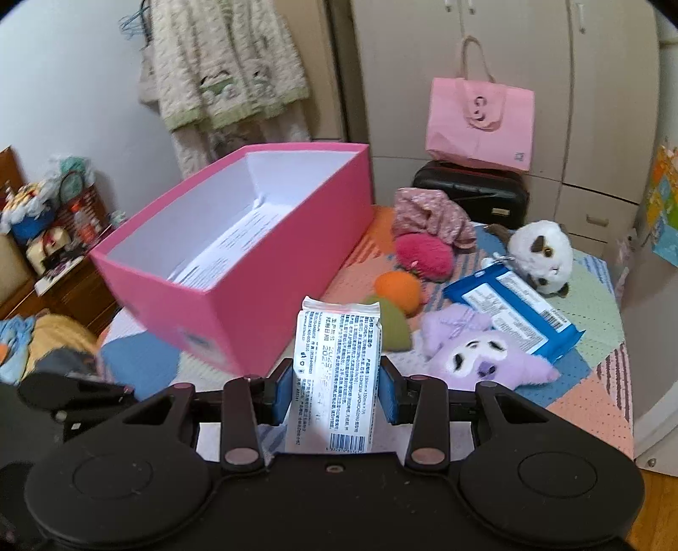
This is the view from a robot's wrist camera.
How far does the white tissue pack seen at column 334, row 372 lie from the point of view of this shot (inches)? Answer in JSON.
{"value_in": 5.2}
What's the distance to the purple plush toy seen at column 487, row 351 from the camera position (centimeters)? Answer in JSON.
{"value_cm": 20.8}
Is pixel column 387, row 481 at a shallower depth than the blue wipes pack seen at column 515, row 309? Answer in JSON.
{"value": true}
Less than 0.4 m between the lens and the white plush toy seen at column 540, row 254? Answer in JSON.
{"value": true}
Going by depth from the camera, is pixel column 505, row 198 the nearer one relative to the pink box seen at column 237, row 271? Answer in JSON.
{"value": false}
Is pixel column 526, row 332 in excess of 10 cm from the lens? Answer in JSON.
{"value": true}
